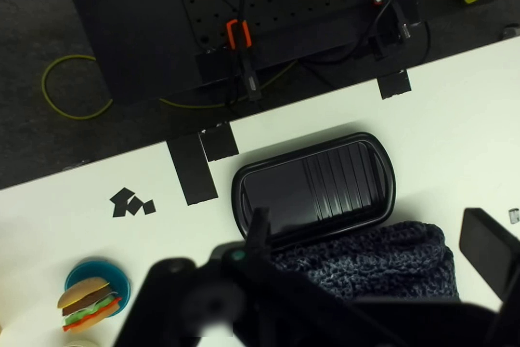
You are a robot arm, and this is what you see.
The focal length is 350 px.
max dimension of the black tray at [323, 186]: 263 millimetres
